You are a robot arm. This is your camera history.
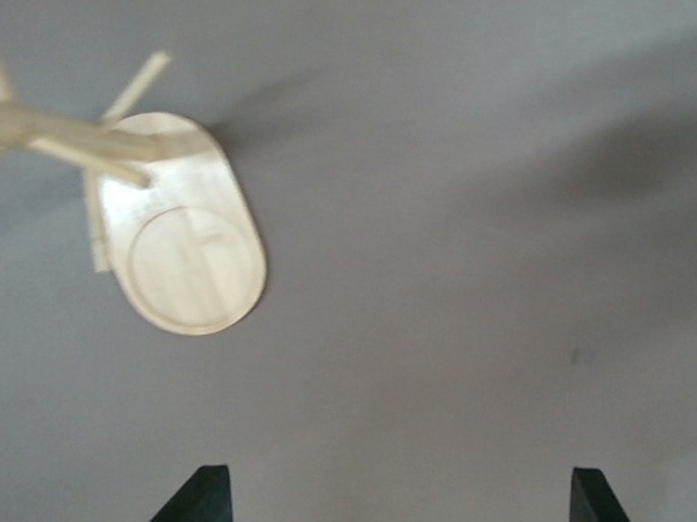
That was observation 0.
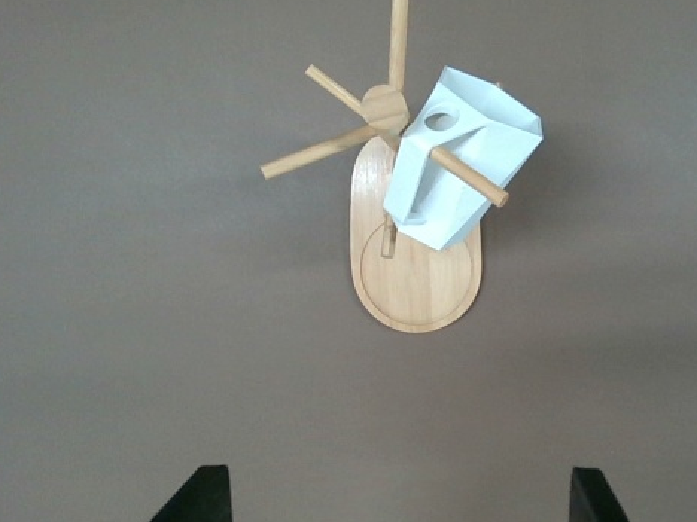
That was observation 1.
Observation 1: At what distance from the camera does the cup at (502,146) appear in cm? Approx. 36.6 cm.
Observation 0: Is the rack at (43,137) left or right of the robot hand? Left.
